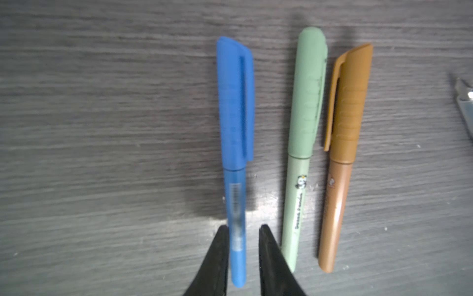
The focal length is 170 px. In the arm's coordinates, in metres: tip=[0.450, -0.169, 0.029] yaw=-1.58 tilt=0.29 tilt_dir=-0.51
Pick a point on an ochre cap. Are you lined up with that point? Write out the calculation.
Ochre cap: at (352, 67)
Spot straight below the gripper: (240, 234)
Error right in the image ≈ 0.056 m
Error up in the image ≈ 0.087 m
Image right, in the arm's axes = (cos(yaw), sin(yaw)) = (cos(-1.58), sin(-1.58)) = (-0.009, -1.000)
Image up, in the arm's axes = (-sin(yaw), cos(yaw)) = (1.000, -0.009)
Move = error right · image right + error up · image up = 0.056 · (-0.009, -1.000) + 0.087 · (1.000, -0.009) = (0.086, -0.057) m
Goal = tip + move = (0.450, -0.169) + (0.086, -0.057) = (0.536, -0.226) m
Length of the move = √(0.086² + (-0.057)²) = 0.103 m
Lined up (within 0.02 m)? 0.103 ≥ 0.02, so no
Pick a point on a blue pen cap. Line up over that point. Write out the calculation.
Blue pen cap: at (235, 77)
Spot straight below the gripper: (240, 234)
Error right in the image ≈ -0.003 m
Error up in the image ≈ 0.080 m
Image right, in the arm's axes = (cos(yaw), sin(yaw)) = (cos(-1.58), sin(-1.58)) = (-0.009, -1.000)
Image up, in the arm's axes = (-sin(yaw), cos(yaw)) = (1.000, -0.009)
Move = error right · image right + error up · image up = -0.003 · (-0.009, -1.000) + 0.080 · (1.000, -0.009) = (0.080, 0.002) m
Goal = tip + move = (0.450, -0.169) + (0.080, 0.002) = (0.530, -0.167) m
Length of the move = √(0.080² + 0.002²) = 0.080 m
Already lined up (within 0.02 m)? 0.080 ≥ 0.02, so no
